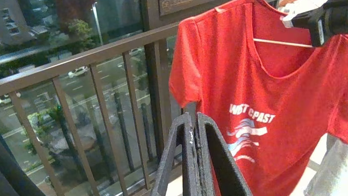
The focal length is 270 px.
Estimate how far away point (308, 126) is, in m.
0.674
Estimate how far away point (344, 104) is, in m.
0.622
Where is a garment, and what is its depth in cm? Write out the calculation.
Position in the image: (275, 88)
Edge pixels: (206, 12), (322, 135)
Size in the image = sqrt((322 - 206)^2 + (135 - 12)^2) = 169 px
Real size: about 41.7 cm
Distance = focal length * real size / size in the image = 270 * 41.7 / 169 = 66.6 cm
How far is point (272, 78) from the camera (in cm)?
63.3
